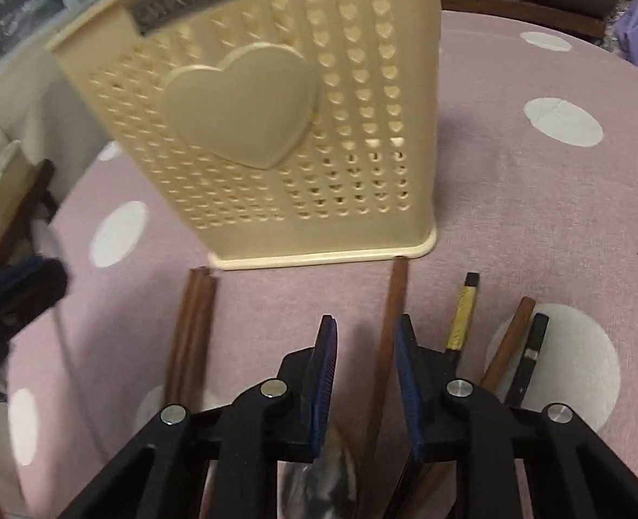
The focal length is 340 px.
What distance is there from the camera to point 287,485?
0.120 m

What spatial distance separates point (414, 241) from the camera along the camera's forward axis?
16.1cm

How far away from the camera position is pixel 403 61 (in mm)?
82

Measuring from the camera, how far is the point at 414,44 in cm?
7.6

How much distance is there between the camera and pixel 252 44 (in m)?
0.081

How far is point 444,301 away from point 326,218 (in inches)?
2.69

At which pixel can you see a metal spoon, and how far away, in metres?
(321, 499), 0.106 metres

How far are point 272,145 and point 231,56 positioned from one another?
0.122 feet

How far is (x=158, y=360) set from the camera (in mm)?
174

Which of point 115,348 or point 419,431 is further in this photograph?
point 115,348

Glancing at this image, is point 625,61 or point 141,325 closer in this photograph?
point 141,325

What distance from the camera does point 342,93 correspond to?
94mm

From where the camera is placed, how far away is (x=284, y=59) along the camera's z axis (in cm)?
8.4

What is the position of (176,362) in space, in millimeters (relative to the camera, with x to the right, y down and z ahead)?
(-78, 55, 162)

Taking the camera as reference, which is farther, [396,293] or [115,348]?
[115,348]

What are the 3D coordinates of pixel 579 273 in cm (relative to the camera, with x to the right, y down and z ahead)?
(13.2, 0.9, 13.4)

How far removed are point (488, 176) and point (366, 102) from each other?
12.5 cm

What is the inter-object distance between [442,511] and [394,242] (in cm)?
12.8
